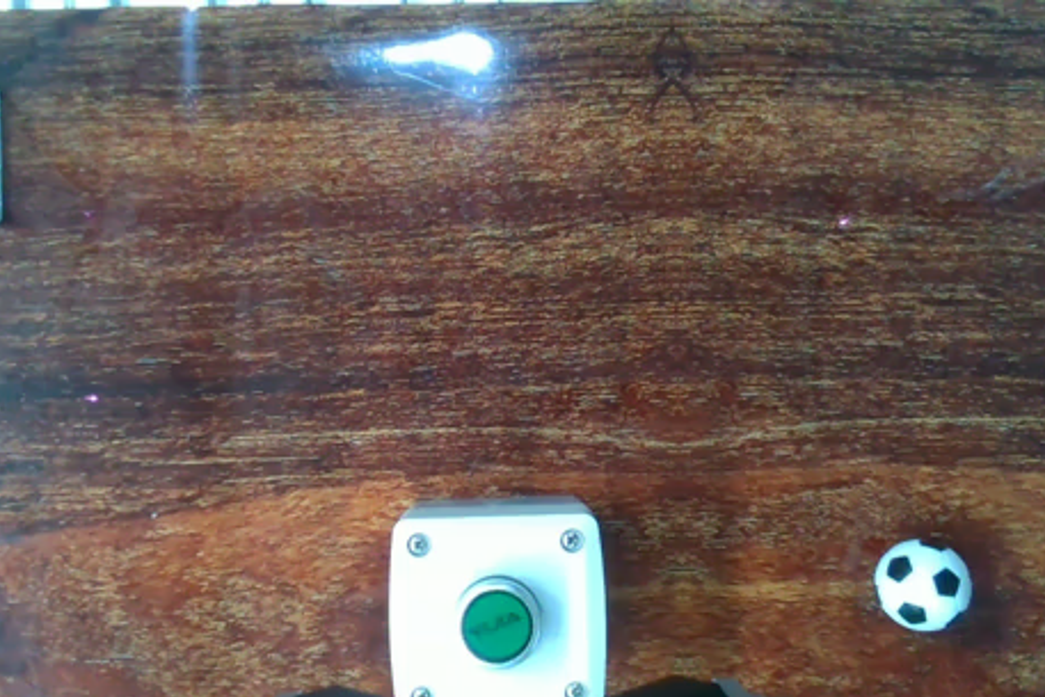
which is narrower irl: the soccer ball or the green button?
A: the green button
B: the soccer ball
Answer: A
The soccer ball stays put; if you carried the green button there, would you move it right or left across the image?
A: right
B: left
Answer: A
